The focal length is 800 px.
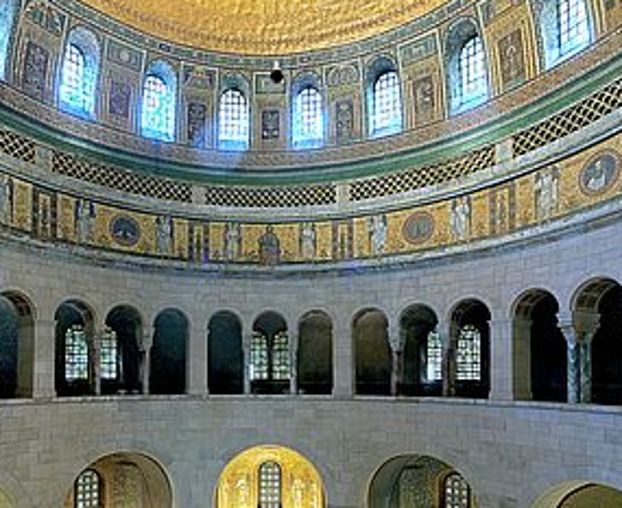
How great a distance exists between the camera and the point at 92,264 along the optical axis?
648 inches

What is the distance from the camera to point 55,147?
15852 mm

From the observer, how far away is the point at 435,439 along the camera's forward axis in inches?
648

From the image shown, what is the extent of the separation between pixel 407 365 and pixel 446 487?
122 inches

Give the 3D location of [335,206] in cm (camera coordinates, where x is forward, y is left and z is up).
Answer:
(1878, -53, 113)

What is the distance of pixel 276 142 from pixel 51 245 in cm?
636

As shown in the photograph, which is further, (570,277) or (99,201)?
(99,201)

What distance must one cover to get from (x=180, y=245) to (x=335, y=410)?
5.10 meters

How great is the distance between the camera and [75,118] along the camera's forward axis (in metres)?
16.3

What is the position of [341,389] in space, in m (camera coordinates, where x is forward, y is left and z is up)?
(18.16, -0.64, -2.98)

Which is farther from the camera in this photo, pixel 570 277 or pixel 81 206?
pixel 81 206

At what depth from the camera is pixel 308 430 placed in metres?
18.1

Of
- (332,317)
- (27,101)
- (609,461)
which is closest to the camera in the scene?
(609,461)

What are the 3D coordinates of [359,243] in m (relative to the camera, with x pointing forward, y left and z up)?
(18.41, -1.06, 0.26)

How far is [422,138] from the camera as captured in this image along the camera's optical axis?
1745cm

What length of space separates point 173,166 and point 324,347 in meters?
6.09

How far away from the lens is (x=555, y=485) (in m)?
13.8

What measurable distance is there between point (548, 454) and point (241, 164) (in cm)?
939

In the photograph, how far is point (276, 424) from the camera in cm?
1824

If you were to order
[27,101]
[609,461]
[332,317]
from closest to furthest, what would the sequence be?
[609,461] → [27,101] → [332,317]

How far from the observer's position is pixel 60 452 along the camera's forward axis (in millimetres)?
15166

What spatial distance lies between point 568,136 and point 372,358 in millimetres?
8200
